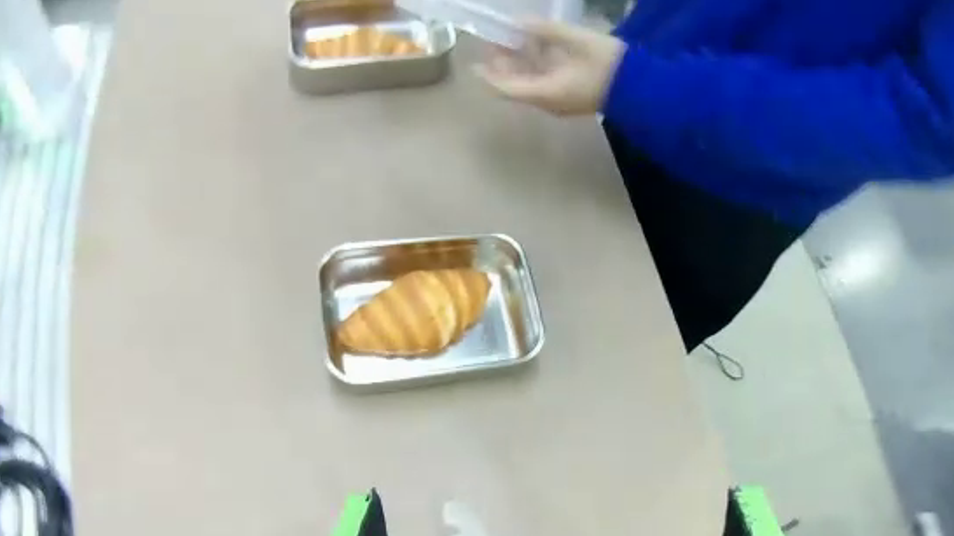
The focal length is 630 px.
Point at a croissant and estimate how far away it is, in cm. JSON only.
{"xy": [425, 311], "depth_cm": 53.6}
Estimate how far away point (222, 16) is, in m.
0.69
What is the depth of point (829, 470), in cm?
157.3
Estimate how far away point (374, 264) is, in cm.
55.7
